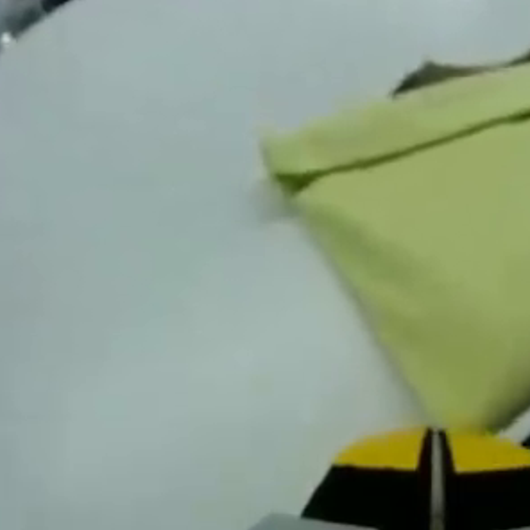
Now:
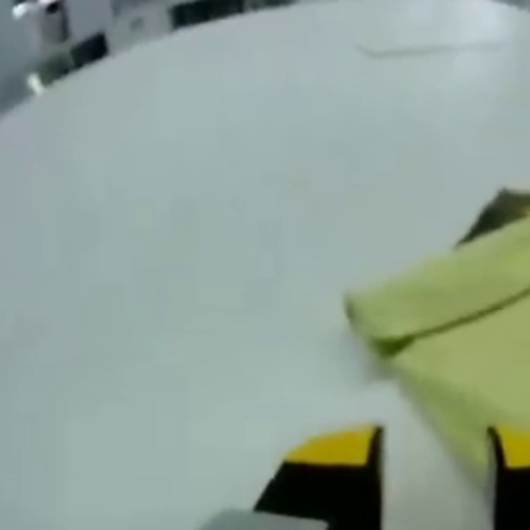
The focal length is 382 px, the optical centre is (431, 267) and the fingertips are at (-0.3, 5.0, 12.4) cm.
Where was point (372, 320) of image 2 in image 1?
[279, 157]
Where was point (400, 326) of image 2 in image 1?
[305, 164]
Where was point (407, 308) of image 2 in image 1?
[313, 148]
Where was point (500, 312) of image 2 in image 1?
[407, 158]
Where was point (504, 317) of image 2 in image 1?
[411, 163]
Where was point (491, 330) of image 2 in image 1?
[397, 174]
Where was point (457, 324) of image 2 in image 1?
[362, 166]
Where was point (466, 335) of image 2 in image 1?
[372, 177]
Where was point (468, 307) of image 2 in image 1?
[373, 149]
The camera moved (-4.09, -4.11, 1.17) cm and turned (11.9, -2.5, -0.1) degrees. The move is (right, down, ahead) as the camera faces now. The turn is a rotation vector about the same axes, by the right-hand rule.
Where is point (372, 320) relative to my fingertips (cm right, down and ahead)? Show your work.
Same point in image 1: (279, 157)
Lens distortion: too large to triangulate
Depth ~ 18.1 cm
Right of the camera = (x - centre x) * depth / focal length = (372 - 431) * 18.1 / 382 = -2.8 cm
Down from the camera = (y - centre y) * depth / focal length = (320 - 267) * 18.1 / 382 = 2.5 cm
From the fingertips = (right, down, depth) - fingertips = (-2.8, 2.5, 18.1) - (-0.3, 5.0, 12.4) = (-2.5, -2.5, 5.7) cm
Between the fingers? no
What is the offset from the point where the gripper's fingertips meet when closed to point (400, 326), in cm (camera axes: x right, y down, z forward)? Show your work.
Same point in image 1: (305, 164)
Lens distortion: too large to triangulate
Depth ~ 18.3 cm
Right of the camera = (x - centre x) * depth / focal length = (400 - 431) * 18.3 / 382 = -1.5 cm
Down from the camera = (y - centre y) * depth / focal length = (326 - 267) * 18.3 / 382 = 2.8 cm
From the fingertips = (right, down, depth) - fingertips = (-1.5, 2.8, 18.3) - (-0.3, 5.0, 12.4) = (-1.2, -2.2, 5.9) cm
Between the fingers? no
